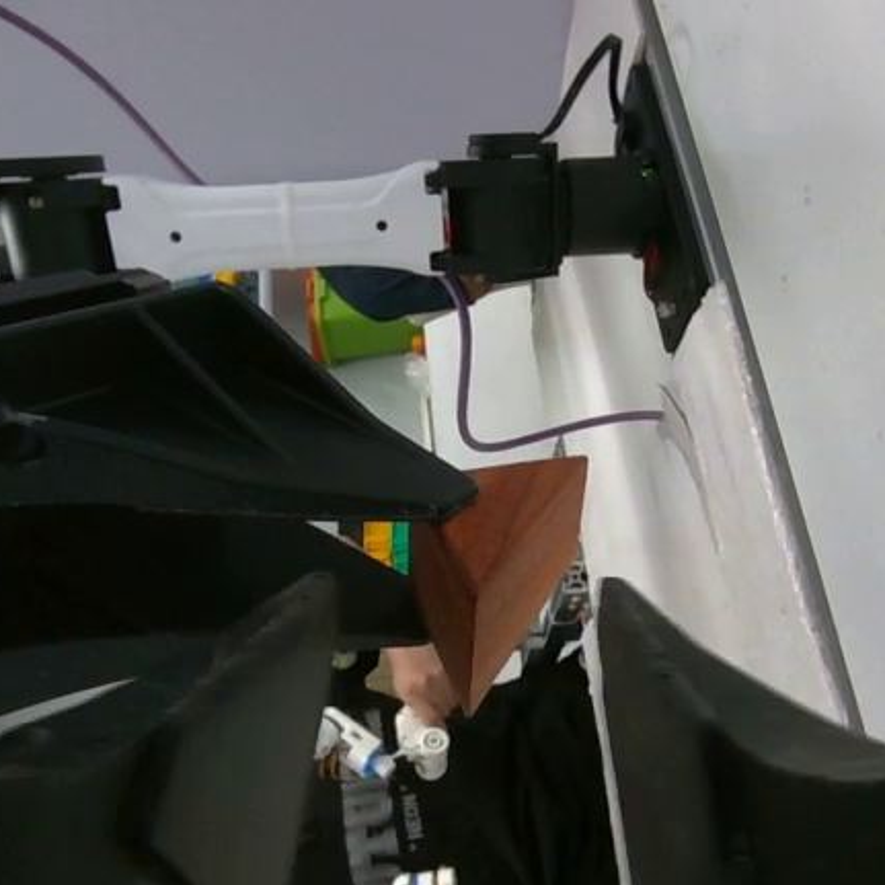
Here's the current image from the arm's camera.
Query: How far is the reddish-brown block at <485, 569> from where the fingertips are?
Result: 0.6 centimetres
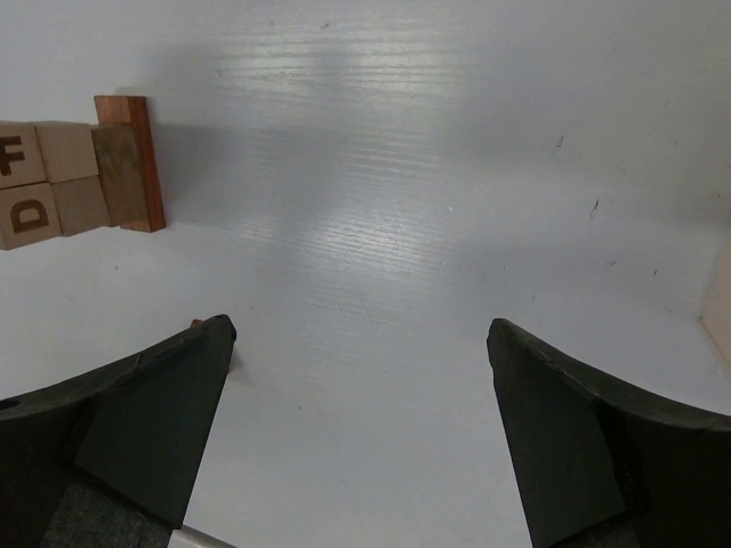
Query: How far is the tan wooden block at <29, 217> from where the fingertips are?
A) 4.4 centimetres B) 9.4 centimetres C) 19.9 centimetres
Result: C
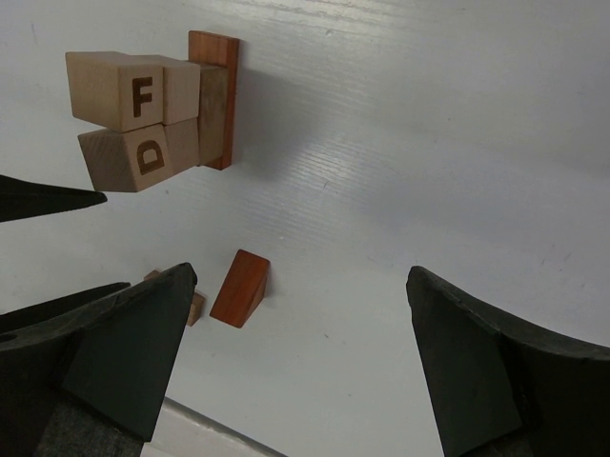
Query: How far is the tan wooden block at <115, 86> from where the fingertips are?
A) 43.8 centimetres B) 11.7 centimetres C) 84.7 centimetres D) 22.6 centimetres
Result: B
